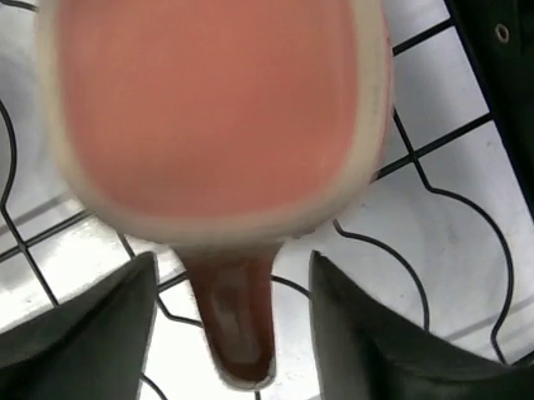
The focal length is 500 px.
**Suppose a camera move to centre the dish rack near (515, 319) is too small. Which side of centre will the dish rack near (515, 319) still be on, left or right?**
right

**Where would you grab the dish rack near (515, 319), its right or left side, to pull it out toward the nearest side edge of the image?**
right

